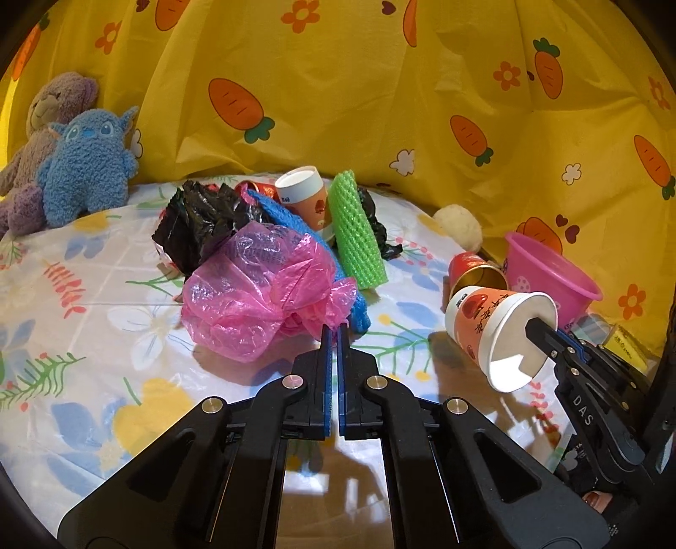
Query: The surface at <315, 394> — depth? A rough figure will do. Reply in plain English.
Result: The distance from the camera to the surface at <315, 394> is 8 centimeters.
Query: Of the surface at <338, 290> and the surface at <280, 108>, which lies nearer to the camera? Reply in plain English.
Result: Of the surface at <338, 290> and the surface at <280, 108>, the lower depth value goes to the surface at <338, 290>.
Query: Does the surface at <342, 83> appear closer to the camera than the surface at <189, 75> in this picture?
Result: No
